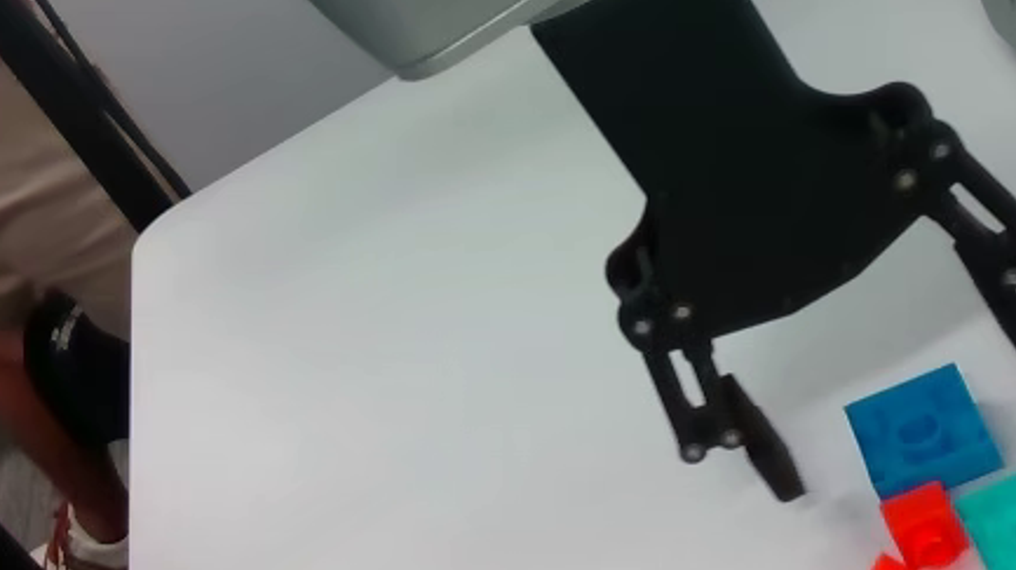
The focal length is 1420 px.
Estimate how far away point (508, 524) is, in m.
0.426
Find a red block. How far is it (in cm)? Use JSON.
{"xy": [928, 531], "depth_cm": 33.8}
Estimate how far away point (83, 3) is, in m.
0.823
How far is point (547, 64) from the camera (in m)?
0.667
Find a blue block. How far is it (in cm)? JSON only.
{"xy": [923, 435], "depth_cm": 36.5}
